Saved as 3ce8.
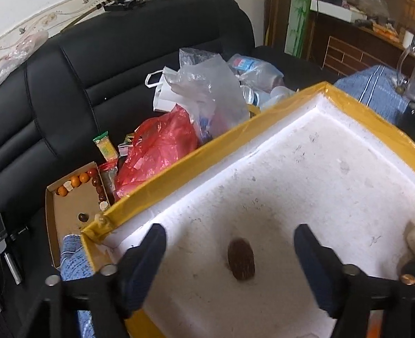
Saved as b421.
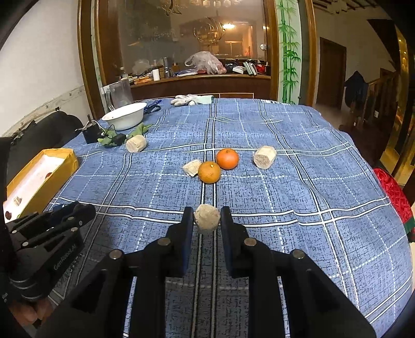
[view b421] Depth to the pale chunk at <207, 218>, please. Its depth is about 4.5 inches.
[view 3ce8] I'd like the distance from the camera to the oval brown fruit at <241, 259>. It's 5.6 inches away.
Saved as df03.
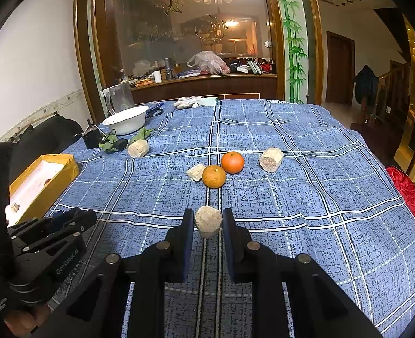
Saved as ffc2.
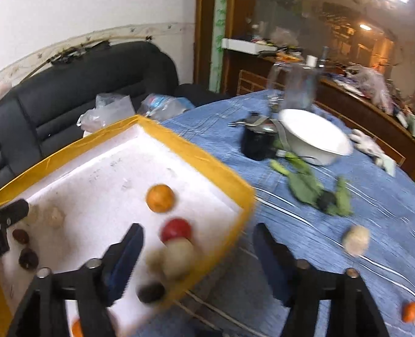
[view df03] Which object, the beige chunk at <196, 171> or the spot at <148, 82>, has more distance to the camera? The spot at <148, 82> is the farther one.
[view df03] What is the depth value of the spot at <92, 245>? It's about 6.3 inches away.
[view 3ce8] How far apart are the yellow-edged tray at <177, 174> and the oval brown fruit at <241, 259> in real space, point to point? About 3.0 inches apart.
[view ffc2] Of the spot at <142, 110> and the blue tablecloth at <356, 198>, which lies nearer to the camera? Pretty sure it's the blue tablecloth at <356, 198>.
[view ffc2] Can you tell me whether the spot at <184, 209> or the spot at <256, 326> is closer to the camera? That would be the spot at <256, 326>.
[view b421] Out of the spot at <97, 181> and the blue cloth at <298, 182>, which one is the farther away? The spot at <97, 181>.
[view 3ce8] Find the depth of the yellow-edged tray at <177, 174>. It's about 6.0 inches away.
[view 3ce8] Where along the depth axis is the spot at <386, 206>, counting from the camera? Roughly 6.5 inches.
